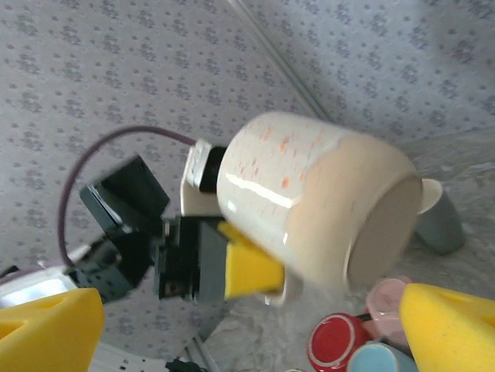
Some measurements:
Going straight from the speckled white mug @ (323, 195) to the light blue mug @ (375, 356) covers 0.262 metres.
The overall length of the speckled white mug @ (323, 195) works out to 0.119 metres.
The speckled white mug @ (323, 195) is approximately 0.079 metres in width.
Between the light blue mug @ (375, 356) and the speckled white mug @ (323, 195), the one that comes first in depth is the speckled white mug.
